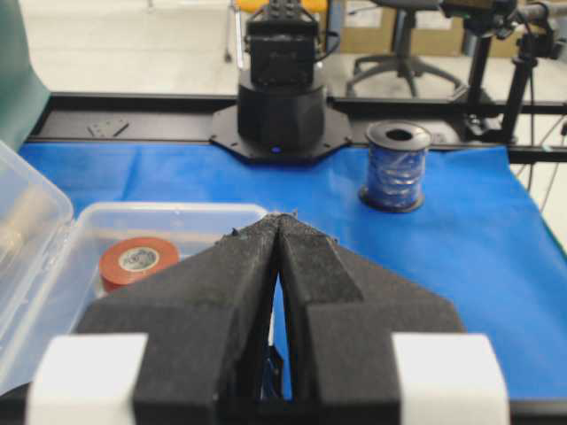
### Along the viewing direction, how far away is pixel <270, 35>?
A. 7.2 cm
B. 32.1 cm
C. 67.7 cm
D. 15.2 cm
C

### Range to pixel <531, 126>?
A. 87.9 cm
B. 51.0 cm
A

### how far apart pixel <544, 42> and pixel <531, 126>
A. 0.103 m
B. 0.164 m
B

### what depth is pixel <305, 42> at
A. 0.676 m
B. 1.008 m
A

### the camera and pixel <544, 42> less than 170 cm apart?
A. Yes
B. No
A

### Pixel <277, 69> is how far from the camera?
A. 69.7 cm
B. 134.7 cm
A

